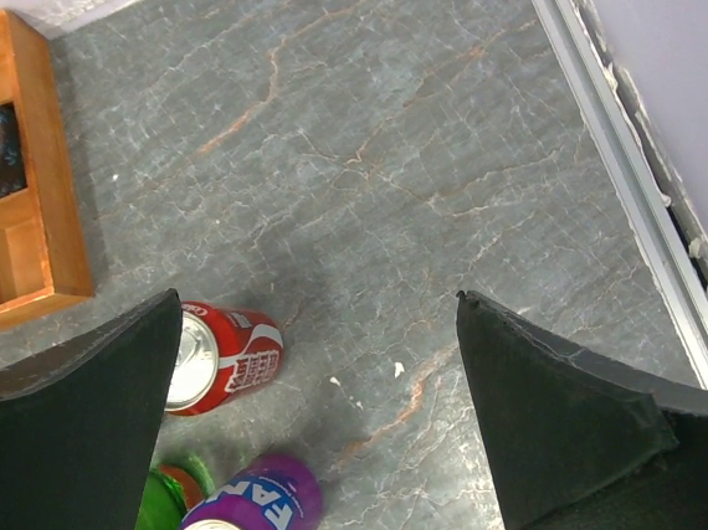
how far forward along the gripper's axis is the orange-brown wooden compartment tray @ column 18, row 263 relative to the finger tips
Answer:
about 0.178 meters
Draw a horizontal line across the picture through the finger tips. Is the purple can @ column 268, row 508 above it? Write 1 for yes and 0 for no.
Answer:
0
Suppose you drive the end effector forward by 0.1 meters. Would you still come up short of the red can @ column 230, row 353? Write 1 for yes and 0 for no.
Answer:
0
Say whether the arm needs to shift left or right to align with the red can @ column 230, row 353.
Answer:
left
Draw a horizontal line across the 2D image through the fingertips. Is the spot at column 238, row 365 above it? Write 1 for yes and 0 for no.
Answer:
0
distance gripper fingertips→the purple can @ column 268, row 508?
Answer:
about 0.170 meters
